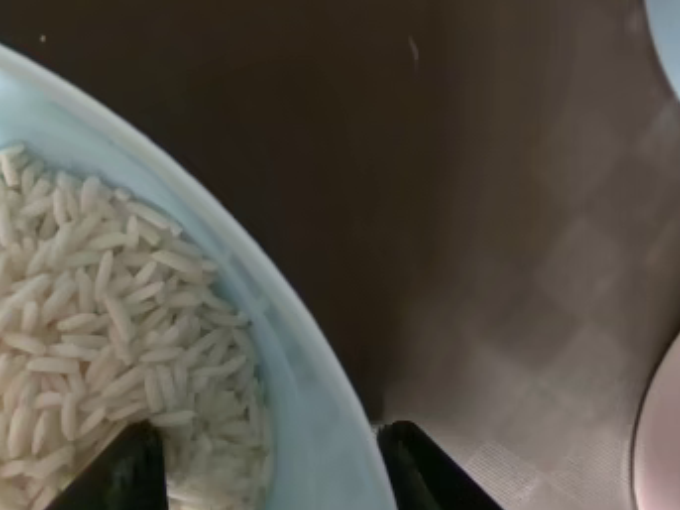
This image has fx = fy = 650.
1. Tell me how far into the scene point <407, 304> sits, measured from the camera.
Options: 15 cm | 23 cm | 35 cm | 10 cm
10 cm
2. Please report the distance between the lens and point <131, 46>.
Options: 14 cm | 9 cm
9 cm
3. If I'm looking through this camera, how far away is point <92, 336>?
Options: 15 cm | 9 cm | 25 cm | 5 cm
9 cm
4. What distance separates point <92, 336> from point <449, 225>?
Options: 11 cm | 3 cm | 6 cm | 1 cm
6 cm
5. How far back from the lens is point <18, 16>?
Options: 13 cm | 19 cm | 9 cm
9 cm
